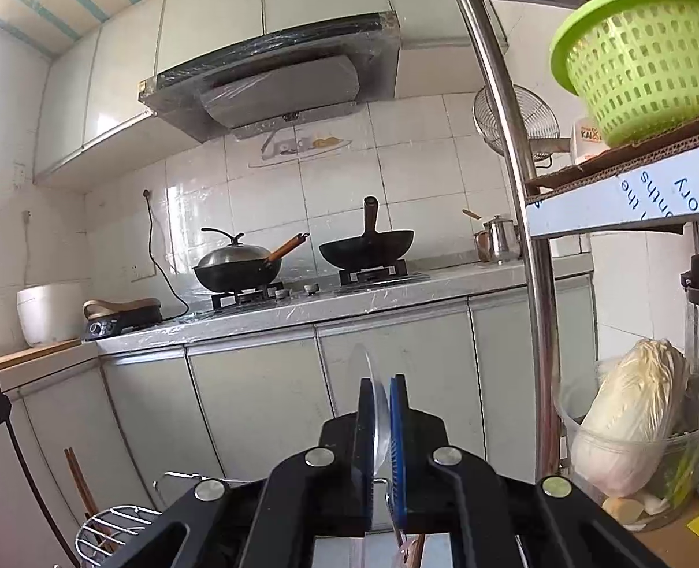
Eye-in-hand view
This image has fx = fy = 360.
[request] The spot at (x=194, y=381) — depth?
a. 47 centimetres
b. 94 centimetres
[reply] b
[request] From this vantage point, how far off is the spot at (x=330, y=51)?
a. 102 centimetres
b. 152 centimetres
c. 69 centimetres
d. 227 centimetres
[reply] a
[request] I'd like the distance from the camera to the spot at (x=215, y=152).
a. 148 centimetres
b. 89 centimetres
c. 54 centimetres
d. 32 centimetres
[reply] a
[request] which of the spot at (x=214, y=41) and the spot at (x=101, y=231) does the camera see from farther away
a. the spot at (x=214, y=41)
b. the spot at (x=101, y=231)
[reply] b
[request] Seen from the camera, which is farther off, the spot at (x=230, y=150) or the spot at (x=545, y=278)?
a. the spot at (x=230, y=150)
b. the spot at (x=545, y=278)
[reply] a
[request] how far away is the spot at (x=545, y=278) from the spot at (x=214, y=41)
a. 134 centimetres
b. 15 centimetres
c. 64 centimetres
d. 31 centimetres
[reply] a
